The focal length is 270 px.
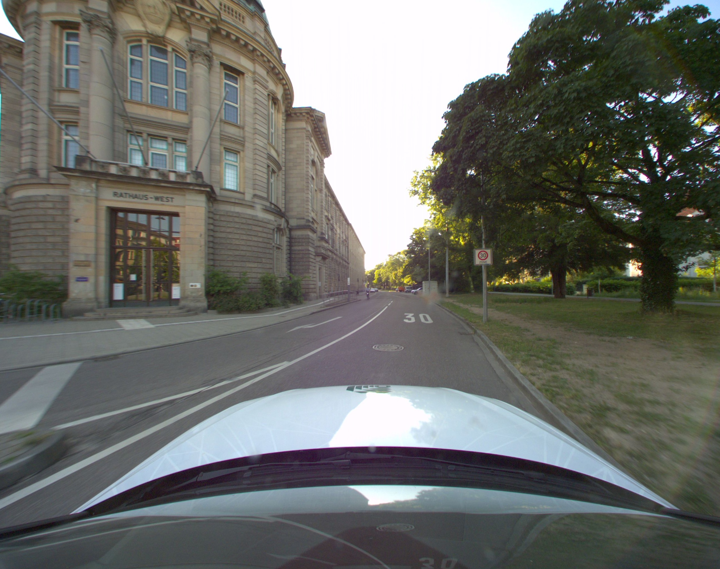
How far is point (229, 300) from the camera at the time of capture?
49.1 feet

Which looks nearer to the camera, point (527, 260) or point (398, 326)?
point (398, 326)

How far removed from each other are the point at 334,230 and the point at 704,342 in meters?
39.6

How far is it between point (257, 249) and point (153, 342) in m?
10.9

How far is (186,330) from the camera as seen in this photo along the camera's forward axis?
32.9 feet

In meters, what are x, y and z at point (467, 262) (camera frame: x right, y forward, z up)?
(13.02, 34.42, 2.52)

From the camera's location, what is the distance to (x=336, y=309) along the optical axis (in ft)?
61.5

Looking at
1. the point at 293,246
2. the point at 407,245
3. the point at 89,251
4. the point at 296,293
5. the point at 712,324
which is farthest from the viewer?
the point at 407,245

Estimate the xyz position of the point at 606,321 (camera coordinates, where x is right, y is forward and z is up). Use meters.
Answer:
(8.68, 9.70, -1.37)

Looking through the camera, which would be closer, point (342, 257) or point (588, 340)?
point (588, 340)

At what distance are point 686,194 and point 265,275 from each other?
1857 cm

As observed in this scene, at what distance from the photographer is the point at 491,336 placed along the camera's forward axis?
7895 mm

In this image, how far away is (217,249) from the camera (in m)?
16.4

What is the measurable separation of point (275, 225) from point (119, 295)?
958 cm

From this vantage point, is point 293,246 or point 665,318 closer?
point 665,318

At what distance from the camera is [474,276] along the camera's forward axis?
35.5m

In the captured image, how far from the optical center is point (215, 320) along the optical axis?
12.8 metres

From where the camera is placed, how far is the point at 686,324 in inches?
323

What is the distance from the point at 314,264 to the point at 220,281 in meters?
11.4

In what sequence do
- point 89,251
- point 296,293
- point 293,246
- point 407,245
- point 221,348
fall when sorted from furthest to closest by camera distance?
point 407,245 > point 293,246 > point 296,293 > point 89,251 > point 221,348

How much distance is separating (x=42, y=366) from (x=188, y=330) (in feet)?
14.3

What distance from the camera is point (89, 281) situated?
1295 centimetres

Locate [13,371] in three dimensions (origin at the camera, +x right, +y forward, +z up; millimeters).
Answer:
(-7003, 5369, -1742)
